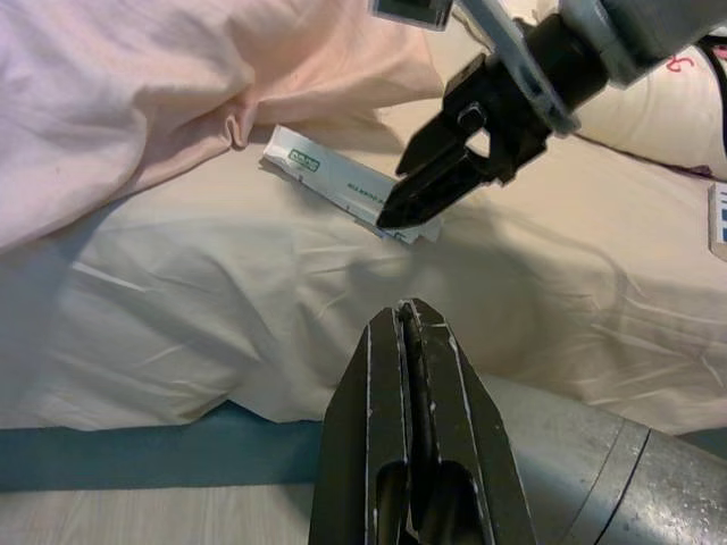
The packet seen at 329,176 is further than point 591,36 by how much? 0.15 metres.
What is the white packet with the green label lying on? A cream-coloured sheet
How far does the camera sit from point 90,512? 0.54 metres.
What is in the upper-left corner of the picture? It is a crumpled pink cloth, like a blanket.
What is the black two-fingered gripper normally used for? Grasping and picking up objects
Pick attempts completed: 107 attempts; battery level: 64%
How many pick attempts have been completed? 107 attempts have been completed.
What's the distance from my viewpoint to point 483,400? 0.08 metres.
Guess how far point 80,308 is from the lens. 0.32 metres.
